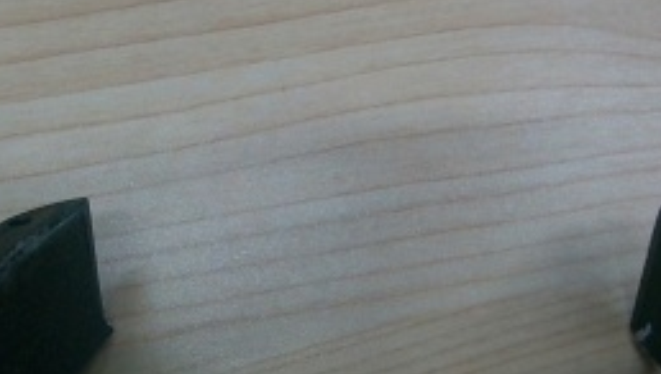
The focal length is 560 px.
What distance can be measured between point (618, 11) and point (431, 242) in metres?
0.07

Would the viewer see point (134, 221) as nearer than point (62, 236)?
No

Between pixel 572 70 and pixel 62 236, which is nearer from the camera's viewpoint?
pixel 62 236

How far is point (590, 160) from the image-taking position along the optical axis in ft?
0.37

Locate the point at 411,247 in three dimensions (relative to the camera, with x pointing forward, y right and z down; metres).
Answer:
(0.104, 0.015, 0.011)

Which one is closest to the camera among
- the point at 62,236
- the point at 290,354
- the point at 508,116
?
the point at 62,236

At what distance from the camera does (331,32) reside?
0.13m

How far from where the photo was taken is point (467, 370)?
9.4 cm

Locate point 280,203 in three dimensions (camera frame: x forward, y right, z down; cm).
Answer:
(10.7, -1.0, 0.3)

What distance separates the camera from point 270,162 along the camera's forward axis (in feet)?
0.36

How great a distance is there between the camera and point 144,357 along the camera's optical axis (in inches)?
3.67

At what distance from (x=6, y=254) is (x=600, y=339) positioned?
9.4 centimetres

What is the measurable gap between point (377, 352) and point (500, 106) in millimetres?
58

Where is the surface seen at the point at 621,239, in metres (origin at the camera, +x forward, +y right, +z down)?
(0.106, 0.055, 0.010)

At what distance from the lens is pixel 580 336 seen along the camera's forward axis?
0.10 metres

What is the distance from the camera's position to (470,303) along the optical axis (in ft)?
0.33

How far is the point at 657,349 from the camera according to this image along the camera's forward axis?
8.9 cm

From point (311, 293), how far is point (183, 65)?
58mm

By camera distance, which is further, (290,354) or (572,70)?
(572,70)

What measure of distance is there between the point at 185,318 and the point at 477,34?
8.8 cm

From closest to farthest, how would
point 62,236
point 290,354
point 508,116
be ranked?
point 62,236 < point 290,354 < point 508,116

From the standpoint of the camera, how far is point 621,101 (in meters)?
0.12
